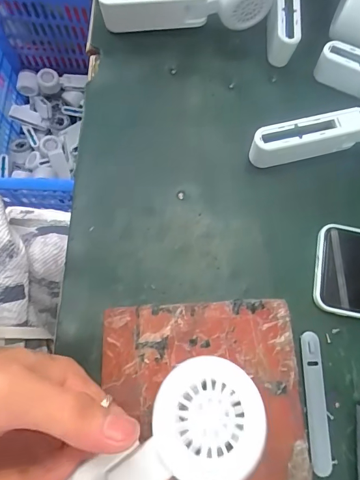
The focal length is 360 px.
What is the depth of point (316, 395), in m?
0.273
